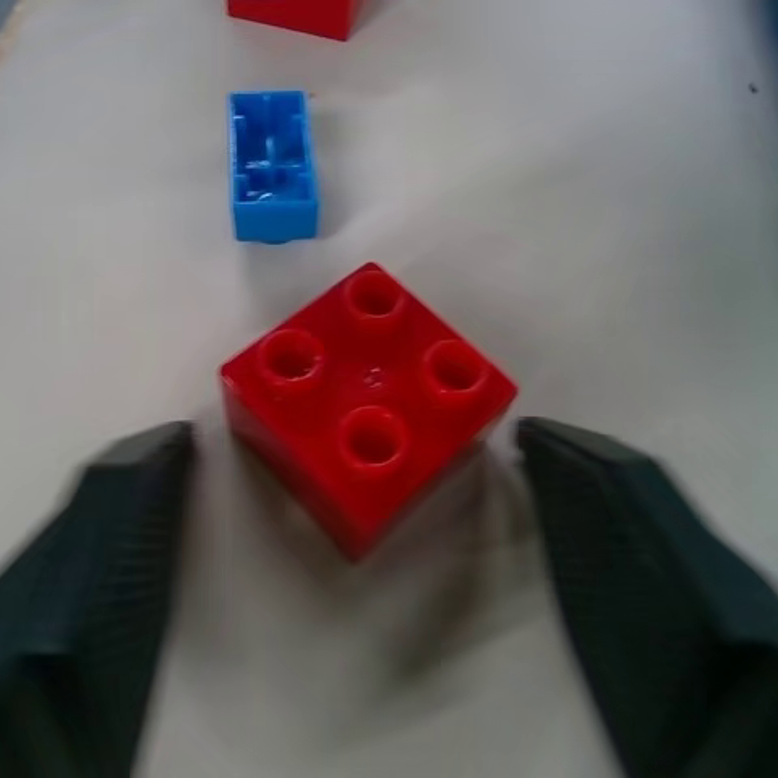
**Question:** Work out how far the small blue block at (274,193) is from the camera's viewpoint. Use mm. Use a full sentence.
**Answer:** The distance from the camera to the small blue block at (274,193) is 121 mm.

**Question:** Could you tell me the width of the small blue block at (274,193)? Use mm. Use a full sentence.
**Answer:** The true width of the small blue block at (274,193) is 15 mm.

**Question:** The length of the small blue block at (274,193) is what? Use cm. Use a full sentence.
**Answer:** The overall length of the small blue block at (274,193) works out to 3.0 cm.

